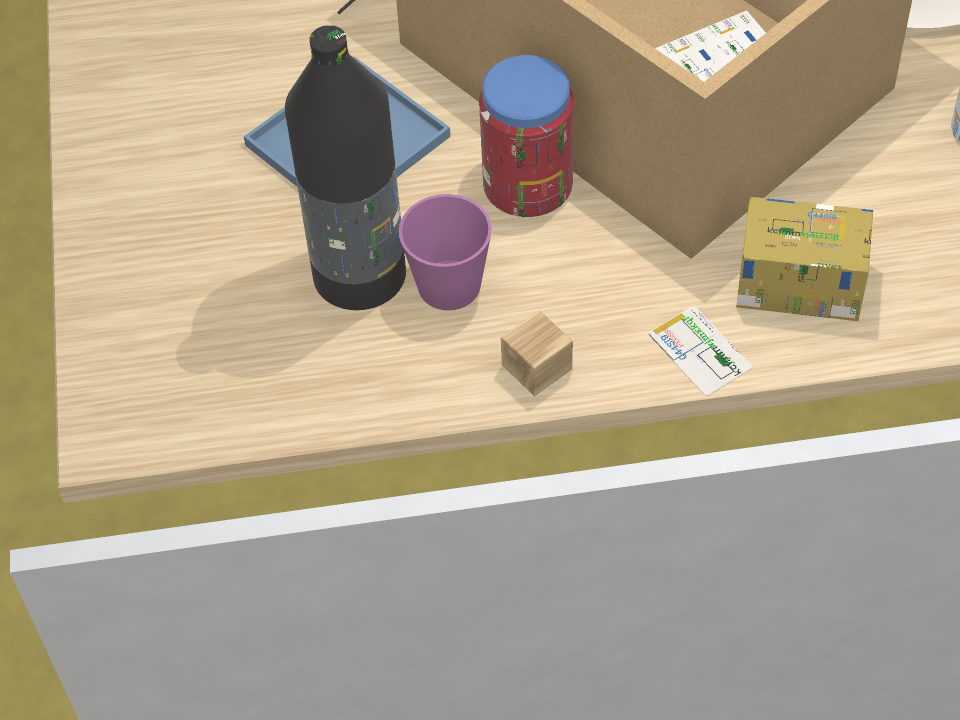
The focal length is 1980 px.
1. Measure how far the bottle near [346, 176] and the jar near [526, 135] are from each other.
20 centimetres
2. How far does the jar near [526, 135] lie from the point of view of this shot?
179 centimetres
3. In the actual world, the cup near [446, 242] is how far from the block near [537, 353]?
16 centimetres
4. Does the point at [422, 469] or the block near [537, 353] sit farther from the camera?
The point at [422, 469]
5. Please tell me the depth of the cup near [446, 242] as seen from the camera.
185 centimetres
